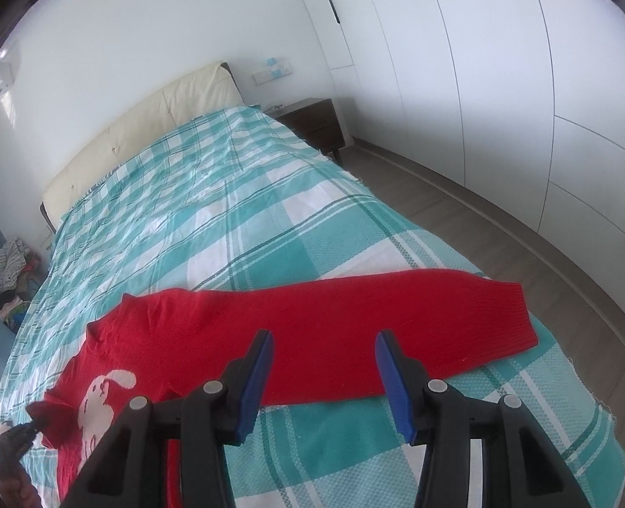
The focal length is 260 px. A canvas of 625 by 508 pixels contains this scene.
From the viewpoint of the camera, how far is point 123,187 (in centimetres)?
111.0

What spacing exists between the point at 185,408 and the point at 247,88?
5.923ft

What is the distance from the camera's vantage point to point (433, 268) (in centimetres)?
20.6

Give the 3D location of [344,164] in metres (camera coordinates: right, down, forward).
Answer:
(0.200, -0.580, 1.618)

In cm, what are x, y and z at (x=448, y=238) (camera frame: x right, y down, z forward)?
(50.5, -6.4, 88.6)

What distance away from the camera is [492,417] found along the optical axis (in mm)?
58

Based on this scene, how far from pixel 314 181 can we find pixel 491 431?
0.389 metres

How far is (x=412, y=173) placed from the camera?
128.9 cm

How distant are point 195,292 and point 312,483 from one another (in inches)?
10.25

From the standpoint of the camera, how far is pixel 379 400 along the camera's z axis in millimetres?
162

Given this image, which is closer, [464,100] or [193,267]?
[193,267]

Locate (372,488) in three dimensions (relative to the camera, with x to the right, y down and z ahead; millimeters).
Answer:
(37, 151, 116)

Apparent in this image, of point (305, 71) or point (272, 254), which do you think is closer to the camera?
point (272, 254)

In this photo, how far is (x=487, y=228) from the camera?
2.767 ft

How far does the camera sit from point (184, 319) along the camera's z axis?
0.944 ft

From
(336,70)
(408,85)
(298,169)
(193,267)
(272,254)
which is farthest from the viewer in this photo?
(336,70)

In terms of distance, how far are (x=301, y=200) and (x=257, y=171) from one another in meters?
0.249

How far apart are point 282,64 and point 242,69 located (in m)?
0.265

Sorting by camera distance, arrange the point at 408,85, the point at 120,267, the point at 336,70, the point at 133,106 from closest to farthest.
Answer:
the point at 120,267, the point at 408,85, the point at 133,106, the point at 336,70

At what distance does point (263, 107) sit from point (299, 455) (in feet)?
5.905

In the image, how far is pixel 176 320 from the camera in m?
0.291

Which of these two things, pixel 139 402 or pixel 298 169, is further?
pixel 298 169

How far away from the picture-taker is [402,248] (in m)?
0.235
